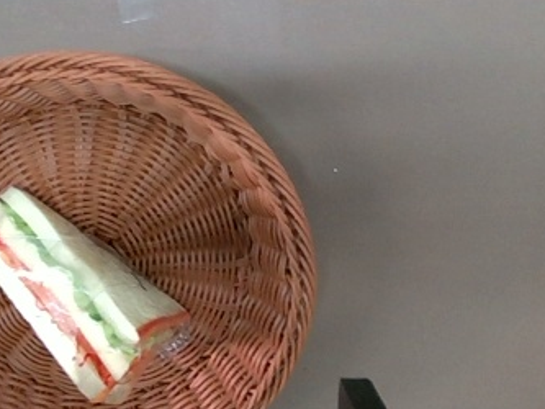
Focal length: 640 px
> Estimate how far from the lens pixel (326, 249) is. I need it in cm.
46.1
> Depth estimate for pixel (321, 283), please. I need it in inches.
18.5
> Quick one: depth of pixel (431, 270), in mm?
473
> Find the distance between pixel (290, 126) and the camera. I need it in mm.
431
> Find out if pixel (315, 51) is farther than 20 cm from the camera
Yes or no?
Yes.
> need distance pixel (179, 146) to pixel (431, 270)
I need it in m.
0.202
